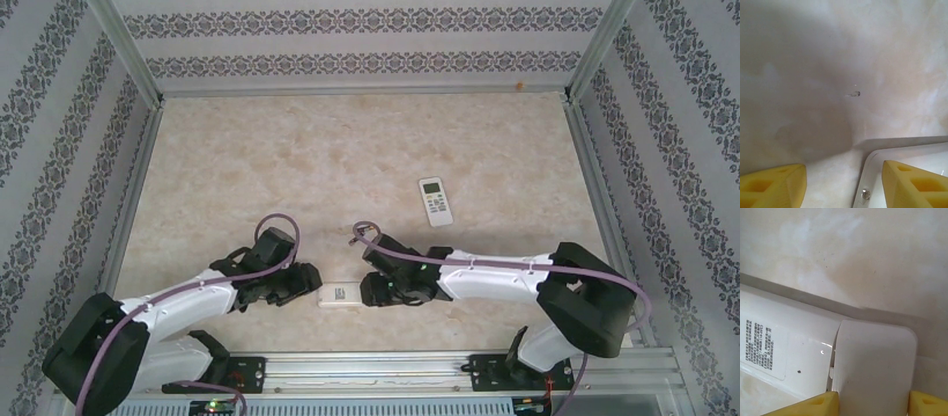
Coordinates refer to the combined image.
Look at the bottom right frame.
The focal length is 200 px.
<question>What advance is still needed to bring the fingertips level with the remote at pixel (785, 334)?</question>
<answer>The remote at pixel (785, 334) is 2.4 centimeters ahead.</answer>
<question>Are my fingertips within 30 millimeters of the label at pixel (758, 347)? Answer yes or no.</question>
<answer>no</answer>
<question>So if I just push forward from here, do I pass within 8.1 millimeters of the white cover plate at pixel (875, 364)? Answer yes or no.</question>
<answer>no</answer>
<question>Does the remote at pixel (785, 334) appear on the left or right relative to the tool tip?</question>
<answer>It's left for the remote at pixel (785, 334).</answer>
